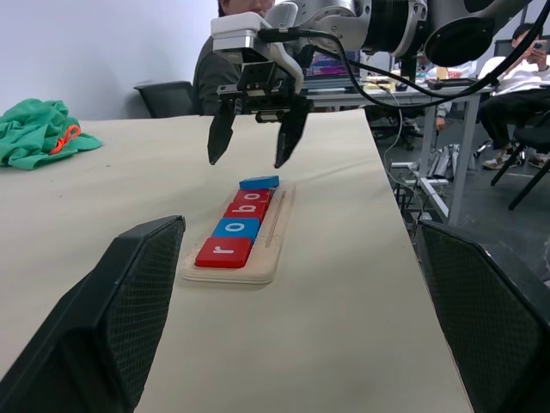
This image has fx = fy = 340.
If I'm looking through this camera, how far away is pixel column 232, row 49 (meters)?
Close to 0.281 m.
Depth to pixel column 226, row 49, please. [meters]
I'd say 0.282 m.
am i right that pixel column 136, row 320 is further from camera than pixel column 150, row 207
no
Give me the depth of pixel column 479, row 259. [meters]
Approximately 0.070 m.
